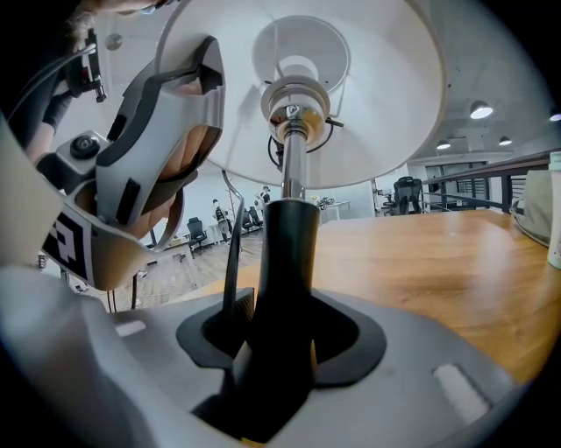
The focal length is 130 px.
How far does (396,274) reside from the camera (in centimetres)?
19.0

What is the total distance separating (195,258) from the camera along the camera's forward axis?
9.972 feet

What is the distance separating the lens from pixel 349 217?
351.4 centimetres

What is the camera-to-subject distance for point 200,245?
155.21 inches

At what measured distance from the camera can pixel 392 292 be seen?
15.5 centimetres

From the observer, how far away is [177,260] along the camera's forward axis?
3079mm

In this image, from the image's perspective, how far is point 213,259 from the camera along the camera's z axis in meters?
2.787

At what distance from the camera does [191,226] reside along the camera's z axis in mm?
3779

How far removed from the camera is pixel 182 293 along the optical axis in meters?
1.469
